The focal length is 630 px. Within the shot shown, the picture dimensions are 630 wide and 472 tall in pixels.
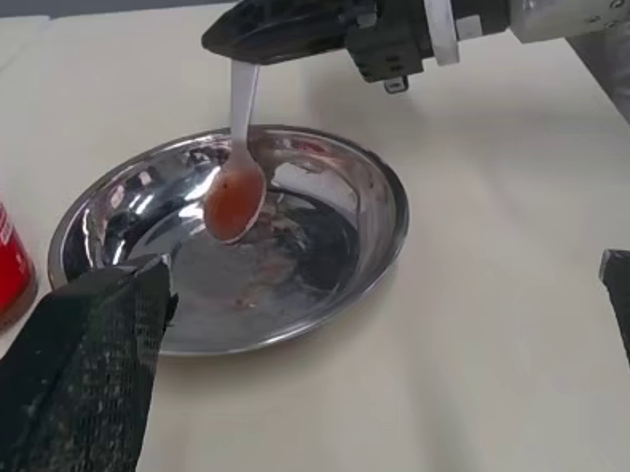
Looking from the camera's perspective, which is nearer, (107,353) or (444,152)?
(107,353)

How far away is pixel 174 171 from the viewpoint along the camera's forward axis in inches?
11.59

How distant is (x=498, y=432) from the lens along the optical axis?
195mm

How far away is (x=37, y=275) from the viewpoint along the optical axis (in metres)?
0.27

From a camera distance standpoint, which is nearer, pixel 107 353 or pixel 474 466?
pixel 107 353

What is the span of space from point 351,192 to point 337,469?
117 mm

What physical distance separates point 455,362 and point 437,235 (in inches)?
2.74

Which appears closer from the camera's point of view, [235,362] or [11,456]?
[11,456]

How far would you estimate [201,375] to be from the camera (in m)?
0.22

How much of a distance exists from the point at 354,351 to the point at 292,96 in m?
0.20

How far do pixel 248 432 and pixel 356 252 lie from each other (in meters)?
0.08

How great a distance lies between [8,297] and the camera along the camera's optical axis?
0.803 feet

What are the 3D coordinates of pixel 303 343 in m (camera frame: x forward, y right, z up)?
(0.232, -0.004, -0.040)

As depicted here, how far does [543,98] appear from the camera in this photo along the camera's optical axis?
1.175ft

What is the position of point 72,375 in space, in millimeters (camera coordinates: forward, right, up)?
(66, -25, -15)

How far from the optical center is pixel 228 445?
0.660ft

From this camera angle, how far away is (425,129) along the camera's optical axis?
0.34 meters

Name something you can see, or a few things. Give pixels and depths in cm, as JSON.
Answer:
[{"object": "spoon", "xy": [236, 158], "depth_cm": 29.3}]
